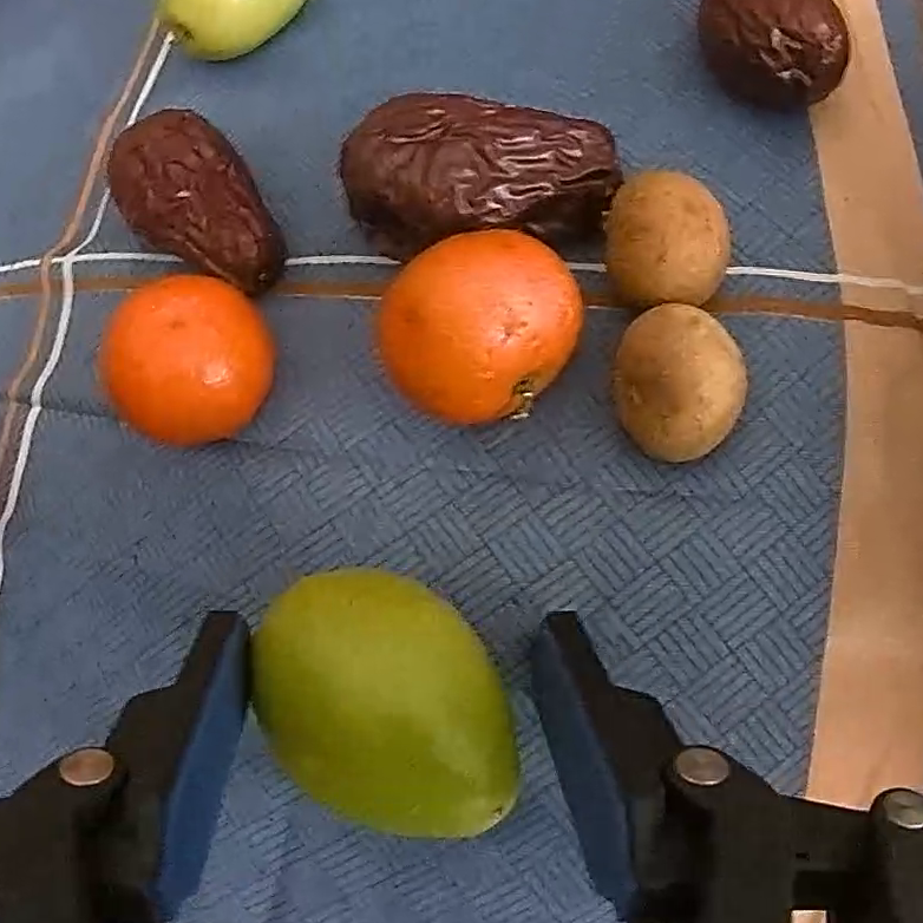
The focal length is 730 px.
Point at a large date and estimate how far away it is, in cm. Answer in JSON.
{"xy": [477, 171], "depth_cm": 12.7}
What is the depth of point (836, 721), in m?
0.102
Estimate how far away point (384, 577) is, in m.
0.115
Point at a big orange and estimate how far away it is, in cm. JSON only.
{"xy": [480, 325], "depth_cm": 11.2}
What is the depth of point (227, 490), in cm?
15.3
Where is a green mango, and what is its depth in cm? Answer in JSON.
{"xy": [388, 701], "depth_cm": 10.1}
